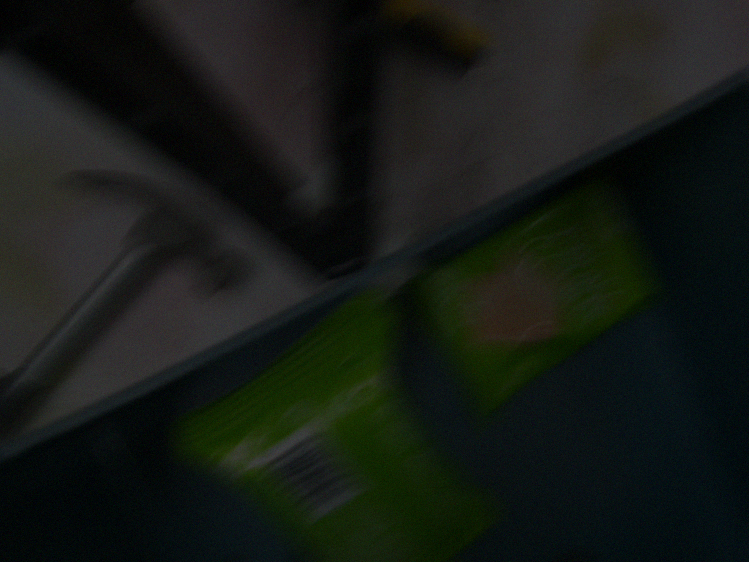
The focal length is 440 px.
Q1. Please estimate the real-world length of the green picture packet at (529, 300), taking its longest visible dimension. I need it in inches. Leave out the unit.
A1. 2.6

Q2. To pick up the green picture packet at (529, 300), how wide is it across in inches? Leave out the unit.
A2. 1.7

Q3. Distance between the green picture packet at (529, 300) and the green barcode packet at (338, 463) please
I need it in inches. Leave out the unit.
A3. 2.8

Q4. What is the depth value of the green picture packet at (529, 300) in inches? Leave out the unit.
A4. 5.1

